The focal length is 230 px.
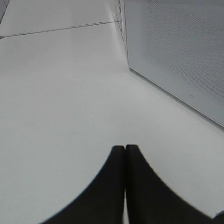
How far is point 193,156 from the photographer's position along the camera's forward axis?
1.272ft

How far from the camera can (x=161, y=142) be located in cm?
41.2

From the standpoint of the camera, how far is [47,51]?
2.104ft

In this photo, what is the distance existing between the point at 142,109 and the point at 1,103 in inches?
12.40

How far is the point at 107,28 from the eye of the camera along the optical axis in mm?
681

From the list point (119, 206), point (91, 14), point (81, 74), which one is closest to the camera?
point (119, 206)

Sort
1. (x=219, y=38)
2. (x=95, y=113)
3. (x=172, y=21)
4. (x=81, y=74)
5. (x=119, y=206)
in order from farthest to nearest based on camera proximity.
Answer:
1. (x=81, y=74)
2. (x=95, y=113)
3. (x=172, y=21)
4. (x=219, y=38)
5. (x=119, y=206)

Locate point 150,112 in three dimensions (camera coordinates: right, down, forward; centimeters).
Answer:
(7.8, 0.1, 45.9)

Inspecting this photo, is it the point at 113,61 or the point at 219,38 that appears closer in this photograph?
the point at 219,38

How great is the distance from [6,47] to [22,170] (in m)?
0.418

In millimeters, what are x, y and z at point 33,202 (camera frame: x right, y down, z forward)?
(-122, 141, 376)

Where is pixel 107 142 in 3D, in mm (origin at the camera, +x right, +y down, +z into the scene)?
(-8, 55, 428)

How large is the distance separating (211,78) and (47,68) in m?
0.411

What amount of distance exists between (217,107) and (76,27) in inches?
20.36

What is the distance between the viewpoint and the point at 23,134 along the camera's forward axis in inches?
18.37

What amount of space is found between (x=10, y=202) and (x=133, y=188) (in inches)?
14.25

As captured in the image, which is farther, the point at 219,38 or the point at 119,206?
the point at 219,38

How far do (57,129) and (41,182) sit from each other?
106 mm

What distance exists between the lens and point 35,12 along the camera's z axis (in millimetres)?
802

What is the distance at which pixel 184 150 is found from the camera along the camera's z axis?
1.301 feet

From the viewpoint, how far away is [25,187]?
1.295 feet

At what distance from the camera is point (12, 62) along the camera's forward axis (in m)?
0.629

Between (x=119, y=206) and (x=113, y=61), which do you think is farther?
(x=113, y=61)
